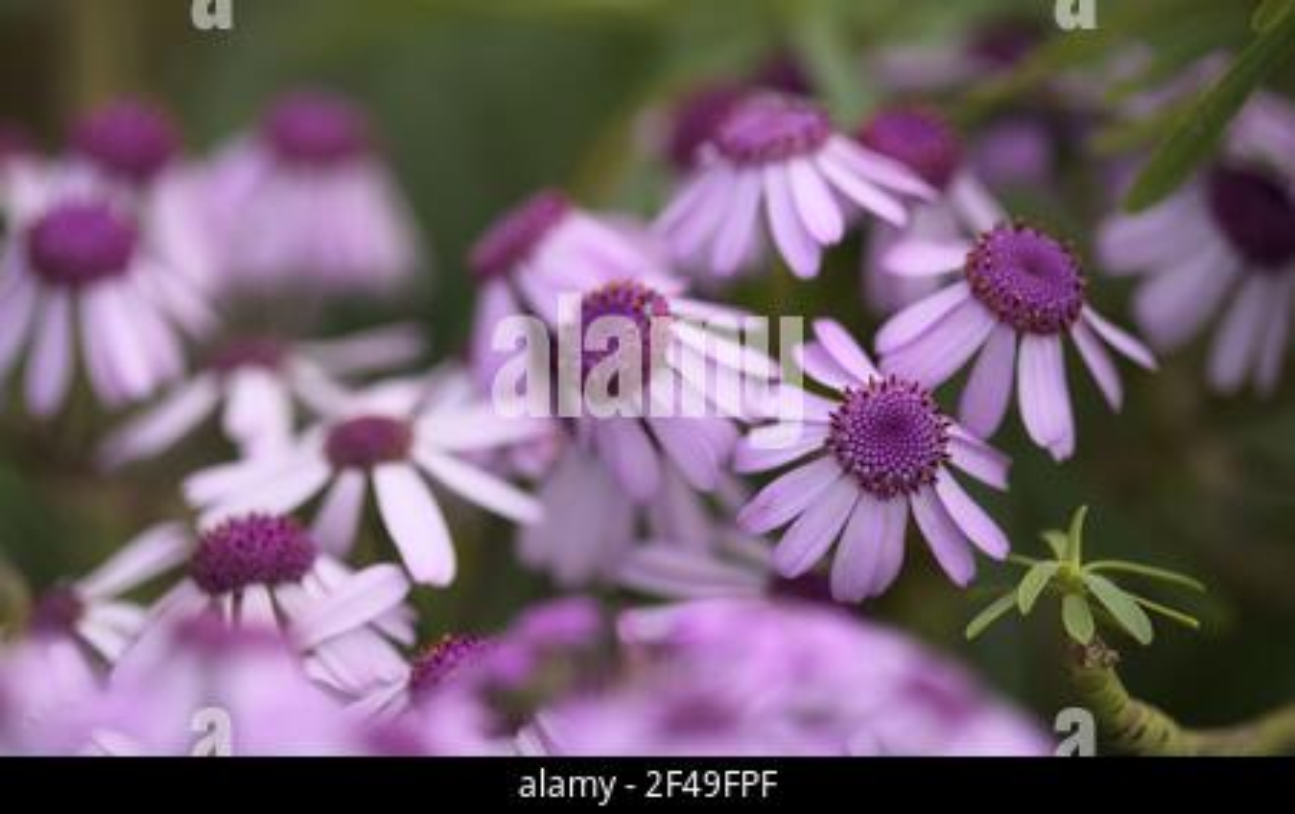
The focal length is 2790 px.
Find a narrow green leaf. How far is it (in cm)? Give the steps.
Location: (1146, 573)
Edges: (1089, 565), (1204, 585)
Span in pixels = sqrt((1204 - 1089)^2 + (585 - 565)^2) = 117 px
Real span ≈ 1.0 cm
Depth = focal length * real span / span in pixels = 2790 * 1.0 / 117 = 23.8 cm
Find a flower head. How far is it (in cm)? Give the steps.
Location: (867, 476)
Edges: (781, 407), (1002, 556)
Span in pixels = sqrt((1002 - 781)^2 + (556 - 407)^2) = 267 px
Real span ≈ 2.4 cm
Depth = focal length * real span / span in pixels = 2790 * 2.4 / 267 = 25.1 cm
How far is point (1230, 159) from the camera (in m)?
0.310
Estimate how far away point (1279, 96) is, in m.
0.322
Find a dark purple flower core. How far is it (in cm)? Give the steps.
Location: (251, 553)
Edges: (191, 565), (312, 542)
Span in pixels = sqrt((312 - 191)^2 + (565 - 542)^2) = 123 px
Real span ≈ 1.2 cm
Depth = focal length * real span / span in pixels = 2790 * 1.2 / 123 = 27.2 cm
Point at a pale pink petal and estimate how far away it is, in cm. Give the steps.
Location: (479, 487)
Edges: (415, 453), (539, 519)
Span in pixels = sqrt((539 - 415)^2 + (519 - 453)^2) = 140 px
Real span ≈ 1.4 cm
Depth = focal length * real span / span in pixels = 2790 * 1.4 / 140 = 27.9 cm
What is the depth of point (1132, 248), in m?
0.304
